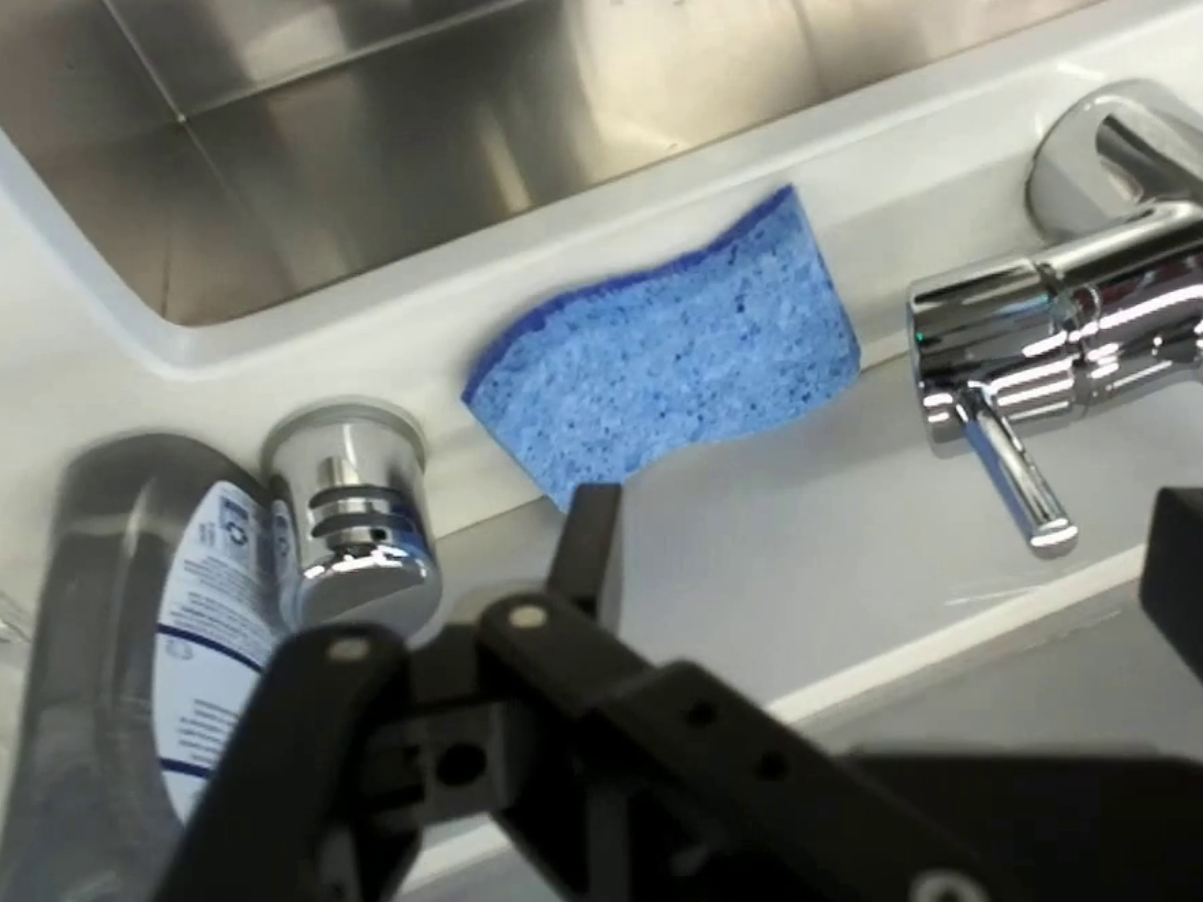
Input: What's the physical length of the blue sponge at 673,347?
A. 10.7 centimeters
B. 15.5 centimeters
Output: A.
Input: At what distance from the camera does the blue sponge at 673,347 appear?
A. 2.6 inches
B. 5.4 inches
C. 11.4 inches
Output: C.
